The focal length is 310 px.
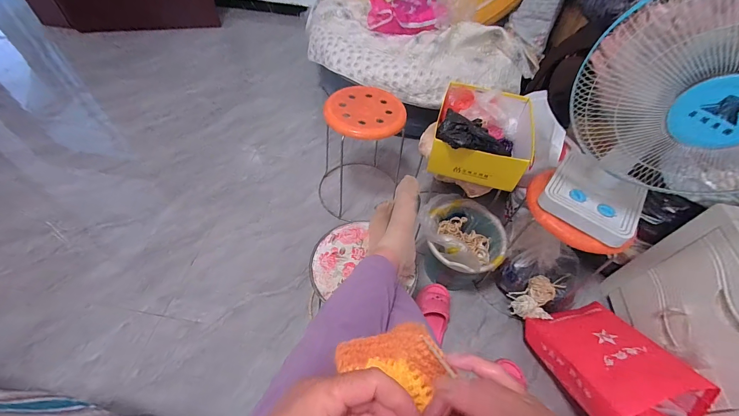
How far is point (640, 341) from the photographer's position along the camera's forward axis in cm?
86.5

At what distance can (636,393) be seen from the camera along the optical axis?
745 mm

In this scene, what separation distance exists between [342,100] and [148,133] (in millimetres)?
1080

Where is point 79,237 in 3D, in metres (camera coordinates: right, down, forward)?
(-1.145, 0.115, 1.244)

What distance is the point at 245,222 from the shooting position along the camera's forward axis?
1.30 meters

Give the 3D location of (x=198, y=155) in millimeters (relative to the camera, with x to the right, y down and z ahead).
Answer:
(-826, -252, 1522)

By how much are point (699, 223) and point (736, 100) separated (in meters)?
0.55

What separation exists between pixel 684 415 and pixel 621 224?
47.9 centimetres

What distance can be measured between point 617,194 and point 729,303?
347 mm

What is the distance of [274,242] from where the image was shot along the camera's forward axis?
1245 mm

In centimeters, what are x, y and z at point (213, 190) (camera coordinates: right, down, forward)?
(-68.5, -7.6, 138.1)

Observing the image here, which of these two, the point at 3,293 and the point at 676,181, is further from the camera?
the point at 3,293

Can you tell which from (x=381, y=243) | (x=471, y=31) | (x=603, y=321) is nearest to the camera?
(x=381, y=243)

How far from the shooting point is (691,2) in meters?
0.93

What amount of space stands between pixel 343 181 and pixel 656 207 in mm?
1131

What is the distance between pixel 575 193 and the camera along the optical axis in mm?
823

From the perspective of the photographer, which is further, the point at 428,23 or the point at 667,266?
the point at 428,23

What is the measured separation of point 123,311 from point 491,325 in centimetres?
122.1

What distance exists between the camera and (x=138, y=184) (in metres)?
1.36

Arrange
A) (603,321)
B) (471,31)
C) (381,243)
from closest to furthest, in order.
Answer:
(381,243) → (603,321) → (471,31)

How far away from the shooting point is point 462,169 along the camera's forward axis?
86.0 cm

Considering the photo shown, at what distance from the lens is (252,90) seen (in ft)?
6.64

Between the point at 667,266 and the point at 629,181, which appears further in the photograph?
the point at 667,266
